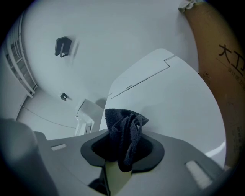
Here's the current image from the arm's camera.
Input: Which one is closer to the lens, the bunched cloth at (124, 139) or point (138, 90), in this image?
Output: The bunched cloth at (124, 139)
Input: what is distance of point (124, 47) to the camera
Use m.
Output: 0.319 meters
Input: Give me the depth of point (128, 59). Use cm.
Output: 38.4 centimeters
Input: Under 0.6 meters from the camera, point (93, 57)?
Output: Yes
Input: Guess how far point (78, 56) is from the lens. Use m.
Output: 0.375 meters
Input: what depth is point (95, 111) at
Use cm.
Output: 69.6 centimeters
